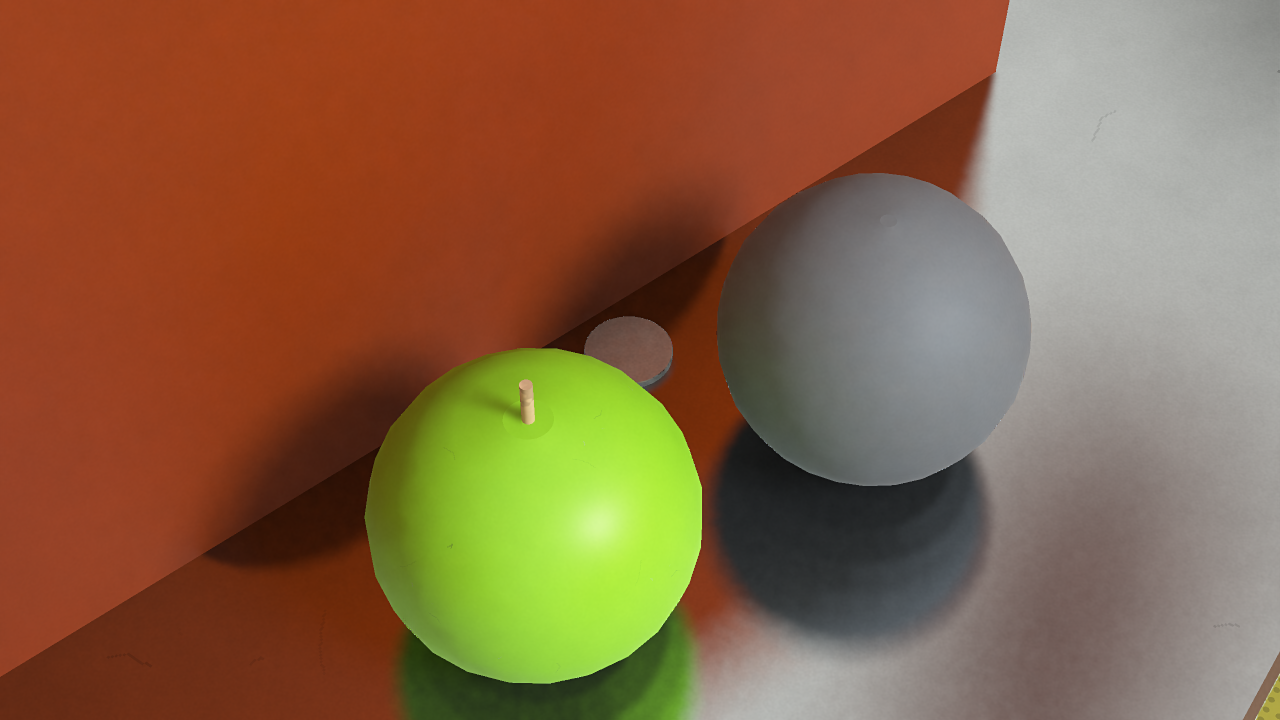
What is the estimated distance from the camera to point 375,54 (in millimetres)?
343

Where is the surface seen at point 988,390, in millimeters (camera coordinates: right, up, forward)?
(70, -6, 376)

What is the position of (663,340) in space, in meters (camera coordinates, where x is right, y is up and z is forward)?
(0.006, 0.005, 0.438)

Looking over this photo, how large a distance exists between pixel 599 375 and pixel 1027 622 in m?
0.11

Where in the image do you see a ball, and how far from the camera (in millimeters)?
(874, 329), 366 millimeters

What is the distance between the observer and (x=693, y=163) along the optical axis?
0.43m

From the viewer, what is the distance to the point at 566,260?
42.4cm

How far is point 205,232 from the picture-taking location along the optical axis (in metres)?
0.34

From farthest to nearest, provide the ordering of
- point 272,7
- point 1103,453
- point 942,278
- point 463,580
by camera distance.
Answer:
point 1103,453 → point 942,278 → point 463,580 → point 272,7

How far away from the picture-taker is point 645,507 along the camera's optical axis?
0.35 meters

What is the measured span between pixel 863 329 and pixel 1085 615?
0.270 feet

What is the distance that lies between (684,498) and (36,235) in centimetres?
12.7

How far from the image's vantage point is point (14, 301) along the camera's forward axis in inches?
12.67

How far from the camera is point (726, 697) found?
14.93 inches

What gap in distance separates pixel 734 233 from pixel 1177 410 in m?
0.12

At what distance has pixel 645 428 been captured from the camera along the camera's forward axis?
1.161ft

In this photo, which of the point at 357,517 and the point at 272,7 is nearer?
the point at 272,7

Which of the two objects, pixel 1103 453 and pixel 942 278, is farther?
pixel 1103 453
